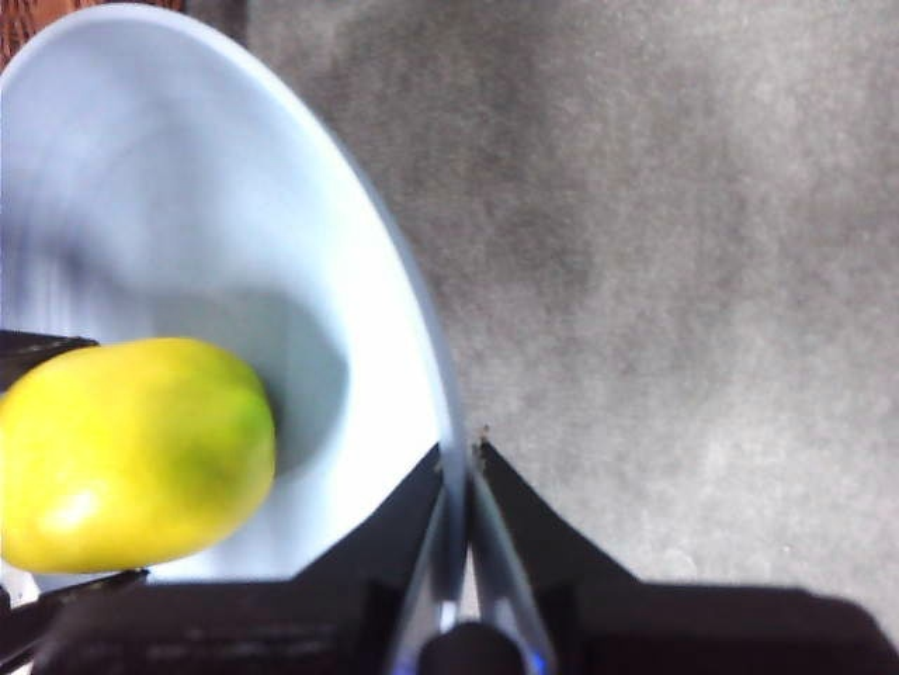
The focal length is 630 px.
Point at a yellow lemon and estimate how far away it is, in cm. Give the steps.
Pixel: (128, 450)
Edge pixels: (138, 341), (138, 570)
Size in pixels = 570 − 341 = 229 px
Physical size ≈ 5.8 cm
Depth = focal length × physical size ÷ size in pixels = 630 × 5.8 ÷ 229 = 16.0 cm
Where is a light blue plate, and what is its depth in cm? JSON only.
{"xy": [170, 169], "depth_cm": 17.4}
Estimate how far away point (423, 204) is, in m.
0.231
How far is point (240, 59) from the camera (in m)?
0.130
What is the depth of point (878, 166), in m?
0.152
